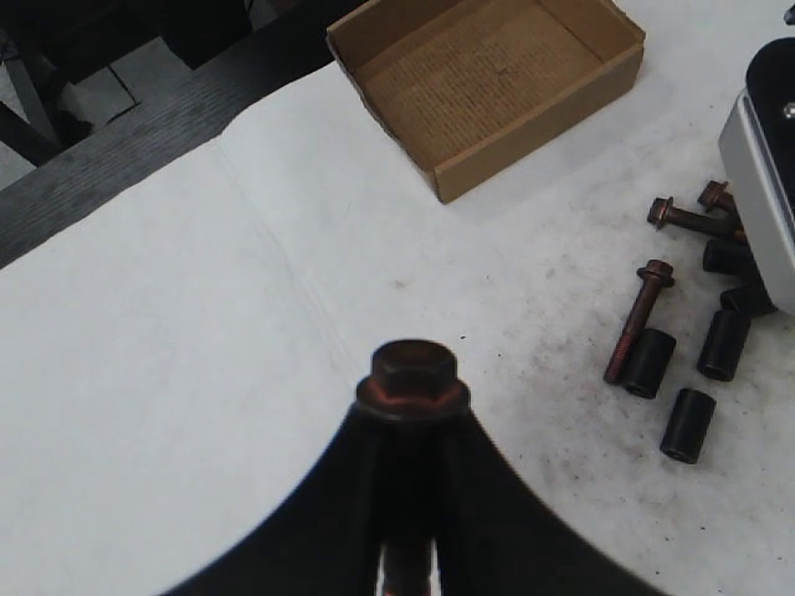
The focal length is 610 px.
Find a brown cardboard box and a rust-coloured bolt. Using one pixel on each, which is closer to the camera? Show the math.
Brown cardboard box: at (473, 81), depth ≈ 43.7 cm
Rust-coloured bolt: at (655, 276), depth ≈ 34.0 cm
Compare the depths: 34.0 < 43.7
Closer to the camera: rust-coloured bolt
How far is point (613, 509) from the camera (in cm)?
31.1
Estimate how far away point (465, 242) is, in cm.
38.9
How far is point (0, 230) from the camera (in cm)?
48.3
